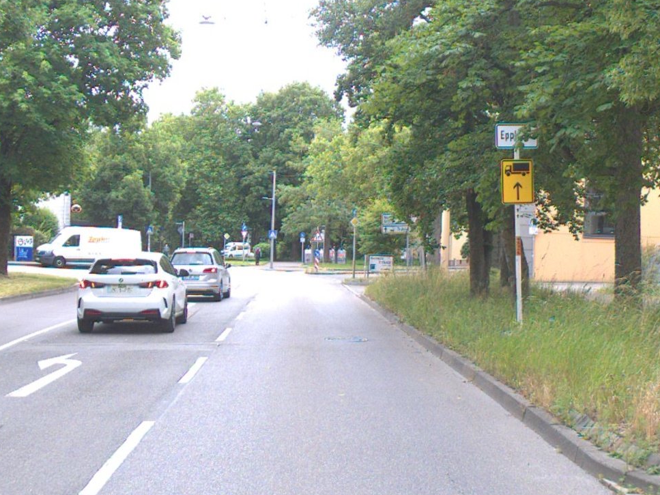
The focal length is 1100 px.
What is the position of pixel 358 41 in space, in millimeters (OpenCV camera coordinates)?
(639, -4318, 24341)

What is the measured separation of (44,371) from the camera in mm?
14253

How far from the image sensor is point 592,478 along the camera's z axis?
7.76 meters

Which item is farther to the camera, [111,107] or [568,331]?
[111,107]

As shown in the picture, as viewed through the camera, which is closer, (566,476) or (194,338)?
(566,476)

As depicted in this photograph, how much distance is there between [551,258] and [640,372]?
1692 inches

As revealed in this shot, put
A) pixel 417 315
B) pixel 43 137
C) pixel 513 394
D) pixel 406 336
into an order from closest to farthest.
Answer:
pixel 513 394, pixel 406 336, pixel 417 315, pixel 43 137

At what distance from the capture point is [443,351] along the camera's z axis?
651 inches

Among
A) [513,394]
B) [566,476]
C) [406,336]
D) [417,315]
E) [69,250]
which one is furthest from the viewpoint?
[69,250]

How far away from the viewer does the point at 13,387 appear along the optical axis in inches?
492

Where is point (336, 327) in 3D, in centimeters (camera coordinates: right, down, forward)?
(13, 157, 2278)

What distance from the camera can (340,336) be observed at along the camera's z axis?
20.6 m

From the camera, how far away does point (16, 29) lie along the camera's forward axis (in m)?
21.3

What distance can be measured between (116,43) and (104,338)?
2430cm

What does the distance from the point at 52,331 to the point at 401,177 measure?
945 cm

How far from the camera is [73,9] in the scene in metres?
35.8

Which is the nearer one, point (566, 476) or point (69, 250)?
point (566, 476)

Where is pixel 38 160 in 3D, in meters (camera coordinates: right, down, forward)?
(-10.53, -3.00, 39.81)

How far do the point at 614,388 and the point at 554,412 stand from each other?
2.90ft

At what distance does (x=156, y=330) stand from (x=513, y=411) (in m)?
10.2

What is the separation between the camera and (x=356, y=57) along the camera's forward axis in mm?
24415

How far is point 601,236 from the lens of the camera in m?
51.0

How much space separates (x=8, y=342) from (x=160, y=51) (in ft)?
79.2
